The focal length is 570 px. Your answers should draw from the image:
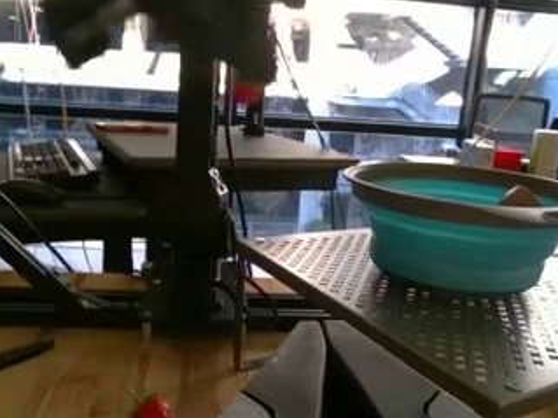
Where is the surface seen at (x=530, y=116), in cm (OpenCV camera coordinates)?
(154.4, -56.4, 350.4)

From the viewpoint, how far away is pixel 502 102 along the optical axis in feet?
11.425

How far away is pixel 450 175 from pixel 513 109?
3230 mm

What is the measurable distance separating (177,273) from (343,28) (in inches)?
117.20

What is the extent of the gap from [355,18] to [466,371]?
129.30 inches

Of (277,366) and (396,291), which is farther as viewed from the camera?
(396,291)

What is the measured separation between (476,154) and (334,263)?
6.495 feet

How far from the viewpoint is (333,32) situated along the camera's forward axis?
336.4 cm

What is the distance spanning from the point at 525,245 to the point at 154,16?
289 millimetres

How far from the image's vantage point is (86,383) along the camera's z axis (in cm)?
53.1

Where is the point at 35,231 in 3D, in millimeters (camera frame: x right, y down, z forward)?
(-372, 36, 861)

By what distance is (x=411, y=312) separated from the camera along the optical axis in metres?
0.395

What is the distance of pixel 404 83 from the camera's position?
3.439 meters

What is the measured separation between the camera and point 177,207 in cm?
63.1

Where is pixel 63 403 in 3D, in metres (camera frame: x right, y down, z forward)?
(-0.193, 0.174, 0.495)

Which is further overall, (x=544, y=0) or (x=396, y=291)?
(x=544, y=0)

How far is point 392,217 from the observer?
42.4 centimetres

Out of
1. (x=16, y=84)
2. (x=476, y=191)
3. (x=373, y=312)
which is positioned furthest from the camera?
(x=16, y=84)

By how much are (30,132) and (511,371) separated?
3.413m

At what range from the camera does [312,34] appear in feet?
11.014

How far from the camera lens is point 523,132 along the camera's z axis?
11.342 feet

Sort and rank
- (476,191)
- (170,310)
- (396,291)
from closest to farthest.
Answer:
(396,291) → (476,191) → (170,310)

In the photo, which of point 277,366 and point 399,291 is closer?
point 277,366
